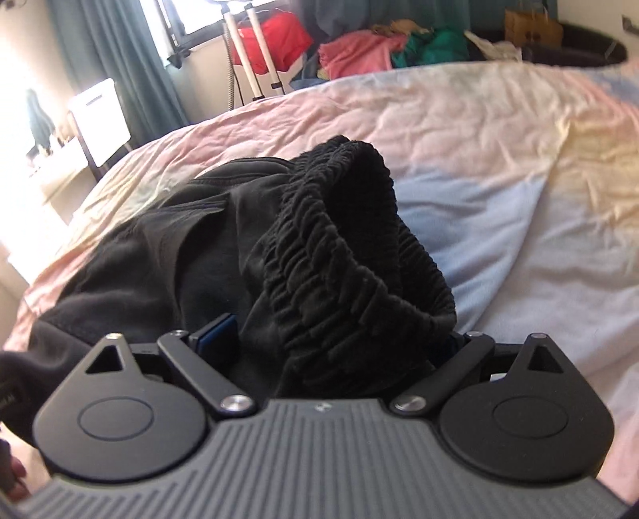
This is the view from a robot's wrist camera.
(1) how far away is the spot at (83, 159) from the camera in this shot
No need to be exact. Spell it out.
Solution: ninety-two centimetres
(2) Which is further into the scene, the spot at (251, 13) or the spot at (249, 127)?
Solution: the spot at (251, 13)
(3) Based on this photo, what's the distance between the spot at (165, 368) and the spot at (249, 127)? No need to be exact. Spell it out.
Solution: forty-five centimetres
